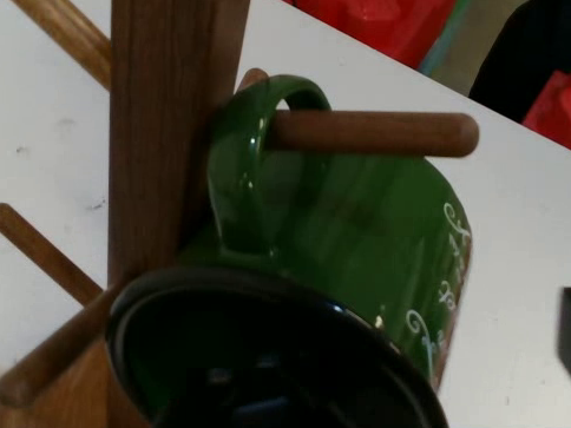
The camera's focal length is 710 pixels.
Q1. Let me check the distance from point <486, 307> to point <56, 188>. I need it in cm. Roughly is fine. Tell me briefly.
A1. Around 30 centimetres.

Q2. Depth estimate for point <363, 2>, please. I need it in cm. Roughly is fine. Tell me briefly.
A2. 77 centimetres.

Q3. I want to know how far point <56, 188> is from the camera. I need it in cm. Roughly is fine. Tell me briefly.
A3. It's about 48 centimetres away.

